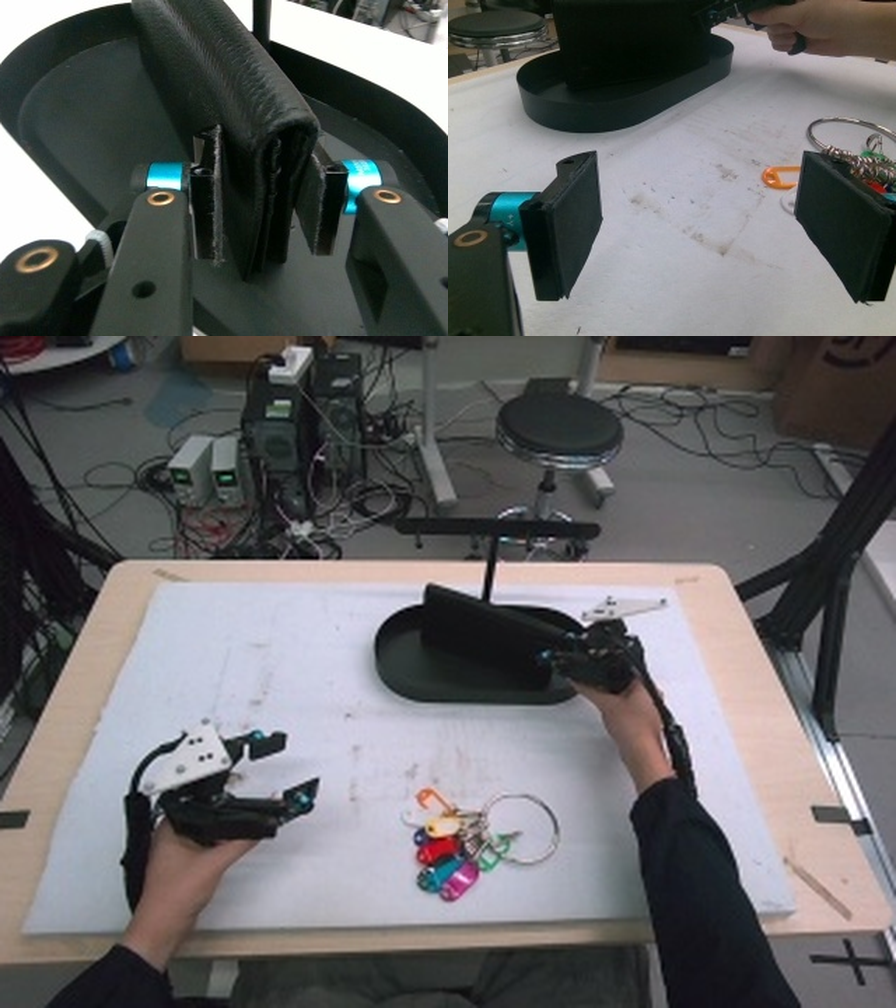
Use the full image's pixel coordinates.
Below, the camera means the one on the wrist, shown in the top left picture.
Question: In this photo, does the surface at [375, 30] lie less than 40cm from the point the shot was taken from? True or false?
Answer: True

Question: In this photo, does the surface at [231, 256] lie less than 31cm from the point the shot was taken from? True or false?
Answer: True

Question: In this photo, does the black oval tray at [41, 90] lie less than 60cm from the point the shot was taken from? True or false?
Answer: True

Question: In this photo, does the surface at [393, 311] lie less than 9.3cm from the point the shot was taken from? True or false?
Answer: True

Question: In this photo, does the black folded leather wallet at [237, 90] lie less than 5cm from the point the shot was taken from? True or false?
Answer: False

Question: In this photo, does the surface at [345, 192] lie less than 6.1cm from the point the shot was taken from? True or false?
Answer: False

